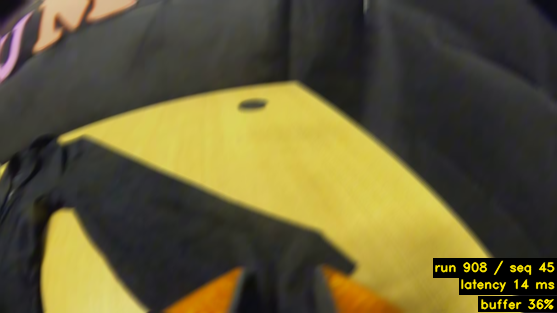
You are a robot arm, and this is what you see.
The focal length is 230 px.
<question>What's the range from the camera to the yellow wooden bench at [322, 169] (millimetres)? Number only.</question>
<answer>272</answer>
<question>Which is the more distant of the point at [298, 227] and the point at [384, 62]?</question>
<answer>point at [384, 62]</answer>
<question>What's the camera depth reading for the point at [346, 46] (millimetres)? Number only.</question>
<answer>645</answer>
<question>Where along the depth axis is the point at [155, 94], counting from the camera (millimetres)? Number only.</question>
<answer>564</answer>
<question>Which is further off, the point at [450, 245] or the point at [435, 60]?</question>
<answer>point at [435, 60]</answer>
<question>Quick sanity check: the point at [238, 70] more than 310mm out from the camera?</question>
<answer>Yes</answer>
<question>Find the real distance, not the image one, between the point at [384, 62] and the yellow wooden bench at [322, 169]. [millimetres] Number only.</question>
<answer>613</answer>
